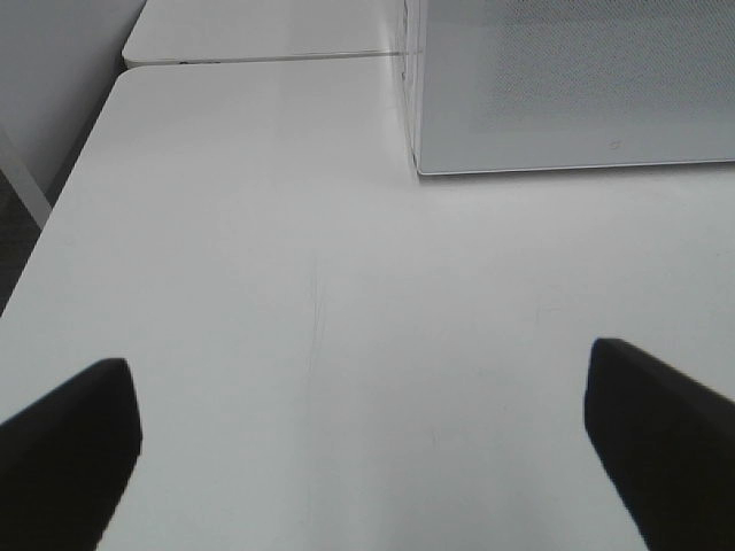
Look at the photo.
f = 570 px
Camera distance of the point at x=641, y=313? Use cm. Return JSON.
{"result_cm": 43.0}
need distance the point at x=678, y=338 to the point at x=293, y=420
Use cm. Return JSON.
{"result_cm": 28.2}
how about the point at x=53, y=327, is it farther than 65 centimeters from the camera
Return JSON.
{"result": false}
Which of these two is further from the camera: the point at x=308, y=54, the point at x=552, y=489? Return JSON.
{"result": "point at x=308, y=54"}
